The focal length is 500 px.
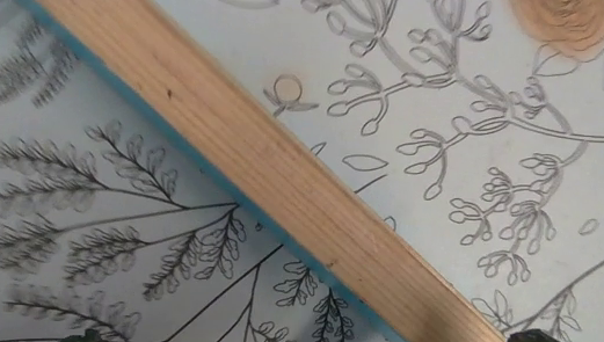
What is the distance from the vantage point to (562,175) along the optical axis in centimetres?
14.0

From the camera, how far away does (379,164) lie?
12.5cm

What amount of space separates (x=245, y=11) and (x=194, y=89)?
30 mm

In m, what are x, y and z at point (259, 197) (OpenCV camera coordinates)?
(-0.009, 0.005, 0.102)

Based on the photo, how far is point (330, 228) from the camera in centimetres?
10.5

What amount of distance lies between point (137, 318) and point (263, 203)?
0.123ft

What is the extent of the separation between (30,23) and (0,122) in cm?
2.2

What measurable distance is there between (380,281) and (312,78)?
1.98 inches

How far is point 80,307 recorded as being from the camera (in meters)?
0.104

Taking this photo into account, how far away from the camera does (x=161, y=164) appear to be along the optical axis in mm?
111

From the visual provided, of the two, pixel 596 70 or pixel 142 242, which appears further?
pixel 596 70

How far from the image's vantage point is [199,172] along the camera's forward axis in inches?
4.44

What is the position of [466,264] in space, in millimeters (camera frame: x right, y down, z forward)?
(42, 24, 129)

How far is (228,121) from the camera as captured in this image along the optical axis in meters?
0.101

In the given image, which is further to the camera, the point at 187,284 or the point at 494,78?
the point at 494,78

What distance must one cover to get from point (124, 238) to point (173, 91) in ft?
0.112

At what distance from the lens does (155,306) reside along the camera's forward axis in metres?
0.108

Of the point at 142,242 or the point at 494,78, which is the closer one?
the point at 142,242

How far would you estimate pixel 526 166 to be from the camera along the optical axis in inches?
5.38

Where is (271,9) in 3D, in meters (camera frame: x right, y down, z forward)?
(-0.007, -0.038, 0.120)
